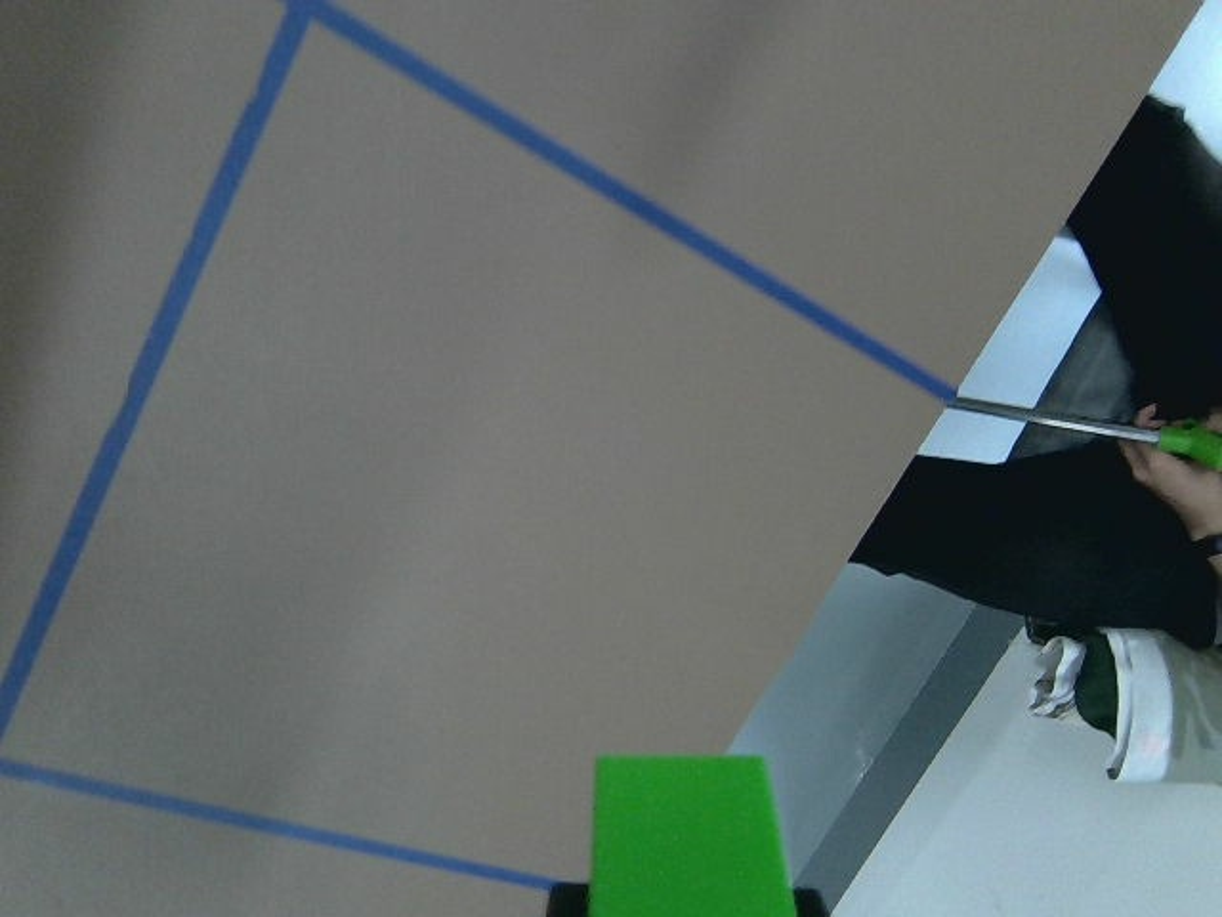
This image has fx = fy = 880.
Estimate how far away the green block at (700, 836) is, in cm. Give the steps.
True size ≈ 3.0 cm
Opposite edges: (594, 836), (779, 836)
Apparent size = 779 - 594 = 185 px
Distance from the camera = focal length · true size / apparent size = 880 · 3.0 / 185 = 14.3 cm
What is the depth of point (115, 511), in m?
0.418
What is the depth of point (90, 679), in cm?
44.4
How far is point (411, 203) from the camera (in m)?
0.406
